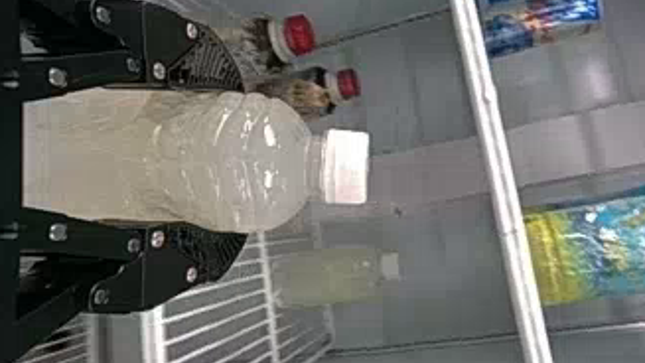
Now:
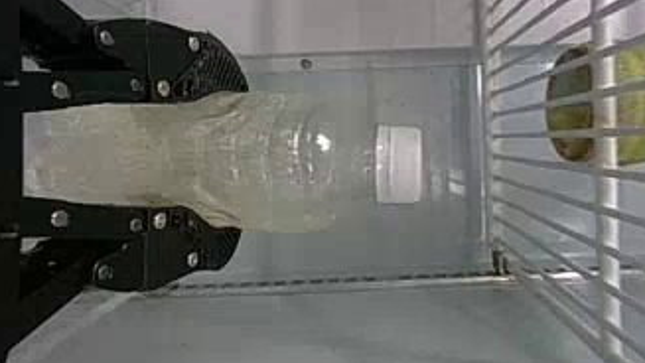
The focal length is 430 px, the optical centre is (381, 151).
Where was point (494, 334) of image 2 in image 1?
out of view
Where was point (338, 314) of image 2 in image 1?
[427, 359]
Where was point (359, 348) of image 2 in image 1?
out of view
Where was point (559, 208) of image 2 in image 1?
hidden
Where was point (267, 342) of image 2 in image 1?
out of view
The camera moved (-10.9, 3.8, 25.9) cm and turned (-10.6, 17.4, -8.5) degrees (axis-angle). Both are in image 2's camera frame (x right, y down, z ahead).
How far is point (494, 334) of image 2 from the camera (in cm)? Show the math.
Match in image 1: out of view, so can't triangulate
Depth by eye ≈ 24.9 cm
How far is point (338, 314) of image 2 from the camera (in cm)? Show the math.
Match in image 1: (427, 359)
Lens distortion: small
Corrected for the turn = (427, 359) rotated by (10.6, -17.4, 8.5) degrees = (272, 266)
Disparity in x = 272 - 338 = -66 px
Pixels from centre = 272 - 381 = -109 px
Depth = (focal length · move right - pixels from centre · move ahead) / disparity = (430 · (-10.9) - (-109) · 25.9) / (-66) = (-4687 - (-2823.1)) / (-66) = -1863.9 / (-66) = 28.2 cm
